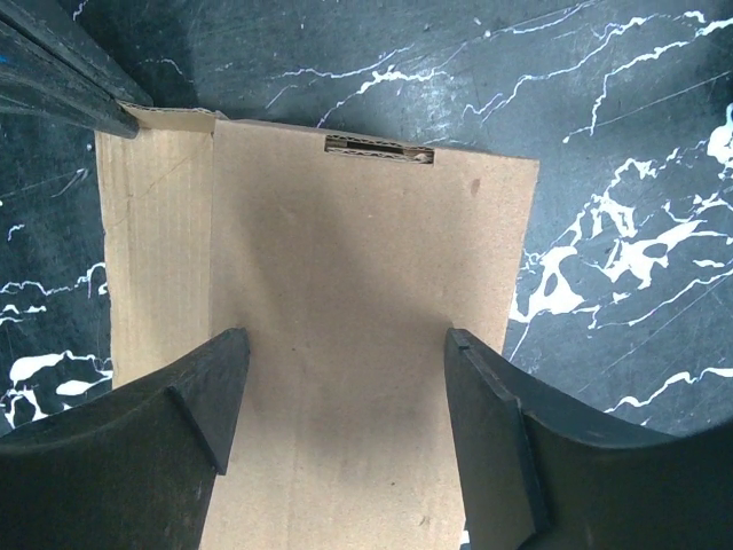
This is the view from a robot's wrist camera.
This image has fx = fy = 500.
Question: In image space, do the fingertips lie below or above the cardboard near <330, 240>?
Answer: below

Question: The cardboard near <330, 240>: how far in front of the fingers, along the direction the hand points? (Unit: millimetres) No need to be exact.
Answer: 18 millimetres

